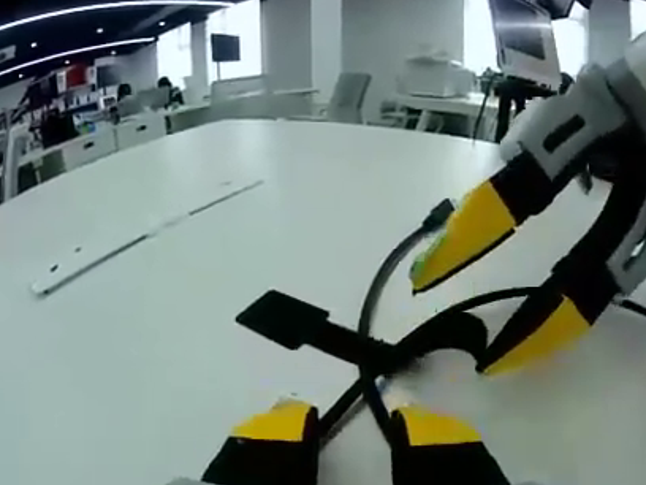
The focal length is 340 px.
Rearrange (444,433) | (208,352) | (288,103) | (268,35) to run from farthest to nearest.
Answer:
(268,35), (288,103), (208,352), (444,433)

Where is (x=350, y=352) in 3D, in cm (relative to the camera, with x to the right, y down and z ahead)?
(1.3, 5.5, 15.9)

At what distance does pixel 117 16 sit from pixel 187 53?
67.53 inches

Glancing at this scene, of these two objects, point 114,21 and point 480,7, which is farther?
point 114,21

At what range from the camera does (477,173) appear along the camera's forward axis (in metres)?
0.417

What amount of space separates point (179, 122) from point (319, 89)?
5.661 feet

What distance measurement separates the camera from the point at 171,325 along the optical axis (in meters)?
0.182

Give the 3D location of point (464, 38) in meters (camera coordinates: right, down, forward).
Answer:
(1.848, -2.758, 3.588)

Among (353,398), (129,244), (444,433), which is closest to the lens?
(444,433)

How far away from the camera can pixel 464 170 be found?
0.430m

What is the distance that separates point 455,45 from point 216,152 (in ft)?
14.574

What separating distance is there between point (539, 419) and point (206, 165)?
1.717 feet

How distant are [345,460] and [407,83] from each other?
2.384 m

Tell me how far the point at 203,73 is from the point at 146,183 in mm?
6214

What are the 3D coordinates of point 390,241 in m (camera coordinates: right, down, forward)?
(0.053, -0.001, 0.258)

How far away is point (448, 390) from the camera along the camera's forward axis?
0.133 meters

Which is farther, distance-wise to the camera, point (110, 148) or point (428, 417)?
point (110, 148)

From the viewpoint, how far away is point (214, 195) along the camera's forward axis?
37.2 centimetres

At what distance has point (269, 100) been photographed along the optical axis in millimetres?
2766

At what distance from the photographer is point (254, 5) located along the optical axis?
451.3 centimetres

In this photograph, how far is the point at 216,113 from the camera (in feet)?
7.893

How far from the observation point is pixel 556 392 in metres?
0.120

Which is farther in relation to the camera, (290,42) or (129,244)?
(290,42)
